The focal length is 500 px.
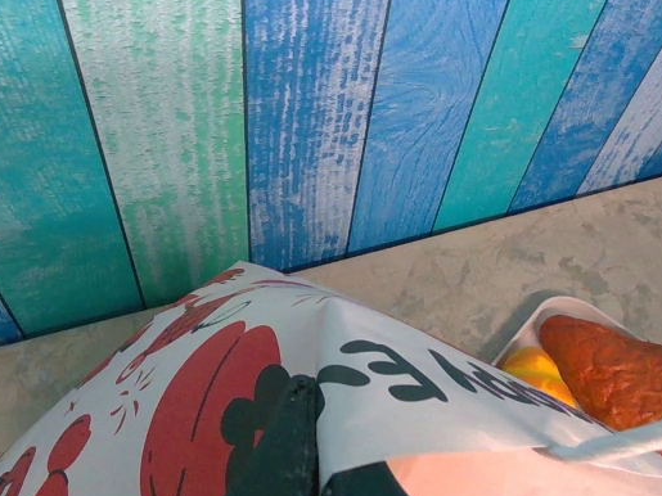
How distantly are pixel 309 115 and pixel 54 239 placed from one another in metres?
0.199

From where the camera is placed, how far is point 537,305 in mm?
451

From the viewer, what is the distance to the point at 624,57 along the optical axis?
43.7cm

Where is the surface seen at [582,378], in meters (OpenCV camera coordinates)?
(0.184, 0.095, 0.376)

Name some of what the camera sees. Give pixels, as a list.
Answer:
- bag (196, 393)

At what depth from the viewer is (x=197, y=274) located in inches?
16.75

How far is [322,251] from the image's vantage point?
47.0 centimetres

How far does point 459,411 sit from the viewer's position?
96 millimetres

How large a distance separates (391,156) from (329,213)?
72 mm

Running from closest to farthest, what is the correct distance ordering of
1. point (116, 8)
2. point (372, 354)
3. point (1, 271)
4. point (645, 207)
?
point (372, 354) < point (116, 8) < point (1, 271) < point (645, 207)

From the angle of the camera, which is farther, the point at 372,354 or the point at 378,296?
the point at 378,296

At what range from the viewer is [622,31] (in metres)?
0.412

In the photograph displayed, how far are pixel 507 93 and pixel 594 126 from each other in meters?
0.139

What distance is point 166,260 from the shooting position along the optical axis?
400mm

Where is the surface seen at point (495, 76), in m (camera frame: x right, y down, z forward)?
(0.130, -0.136, 0.394)

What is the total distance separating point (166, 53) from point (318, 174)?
0.505ft

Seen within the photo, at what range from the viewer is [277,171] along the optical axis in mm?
379

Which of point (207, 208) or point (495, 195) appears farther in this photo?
point (495, 195)
